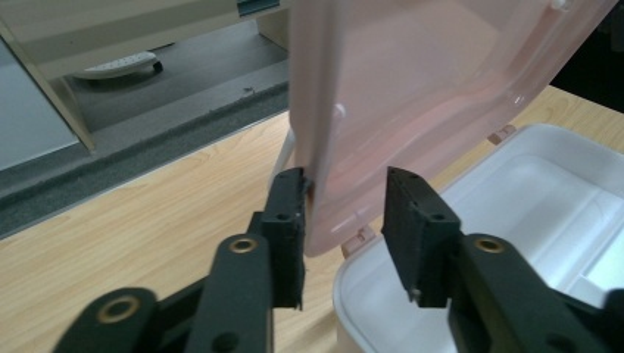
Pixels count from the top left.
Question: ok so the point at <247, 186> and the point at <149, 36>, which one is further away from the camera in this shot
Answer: the point at <149, 36>

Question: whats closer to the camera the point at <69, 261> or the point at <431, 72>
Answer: the point at <431, 72>

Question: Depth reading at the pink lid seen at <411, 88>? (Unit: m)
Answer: 0.172m

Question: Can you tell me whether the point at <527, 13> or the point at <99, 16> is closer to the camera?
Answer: the point at <527, 13>

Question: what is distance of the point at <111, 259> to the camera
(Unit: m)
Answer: 0.316m

